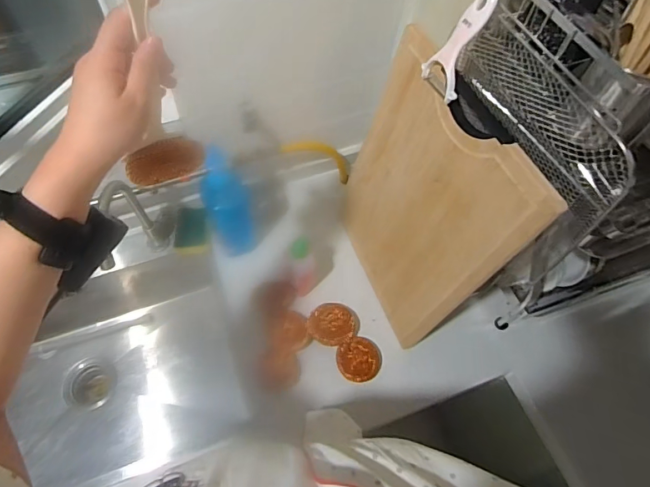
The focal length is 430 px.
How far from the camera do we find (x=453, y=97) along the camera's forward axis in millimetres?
511

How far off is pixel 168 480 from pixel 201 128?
0.558 m

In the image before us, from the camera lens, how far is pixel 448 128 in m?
0.549

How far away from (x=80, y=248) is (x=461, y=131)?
0.431 meters

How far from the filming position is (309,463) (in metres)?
0.329

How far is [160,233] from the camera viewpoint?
0.857 meters

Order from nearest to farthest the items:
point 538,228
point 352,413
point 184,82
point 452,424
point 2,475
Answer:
1. point 2,475
2. point 538,228
3. point 184,82
4. point 352,413
5. point 452,424

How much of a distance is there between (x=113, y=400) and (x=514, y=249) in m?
0.824

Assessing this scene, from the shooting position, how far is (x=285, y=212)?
924 mm

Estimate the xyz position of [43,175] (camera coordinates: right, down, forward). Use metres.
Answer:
(-0.194, -0.047, 0.282)

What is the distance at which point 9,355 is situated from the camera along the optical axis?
286 millimetres

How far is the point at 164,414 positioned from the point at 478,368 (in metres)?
0.635

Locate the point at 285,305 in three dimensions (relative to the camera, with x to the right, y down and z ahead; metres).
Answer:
(-0.072, 0.109, 0.782)

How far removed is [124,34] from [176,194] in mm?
583

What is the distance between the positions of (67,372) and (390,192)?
754 millimetres

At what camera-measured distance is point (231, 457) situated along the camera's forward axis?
0.349m

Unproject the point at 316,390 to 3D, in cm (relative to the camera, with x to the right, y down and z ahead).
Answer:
(-1.6, 24.8, 75.6)

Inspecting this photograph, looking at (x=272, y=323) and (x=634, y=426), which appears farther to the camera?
(x=634, y=426)

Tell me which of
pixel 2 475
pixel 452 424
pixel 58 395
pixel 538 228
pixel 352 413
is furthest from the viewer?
pixel 452 424

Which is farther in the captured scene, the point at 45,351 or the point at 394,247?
the point at 45,351

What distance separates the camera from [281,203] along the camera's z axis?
91.6 centimetres

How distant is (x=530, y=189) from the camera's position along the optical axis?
0.460 metres

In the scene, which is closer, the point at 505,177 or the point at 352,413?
the point at 505,177
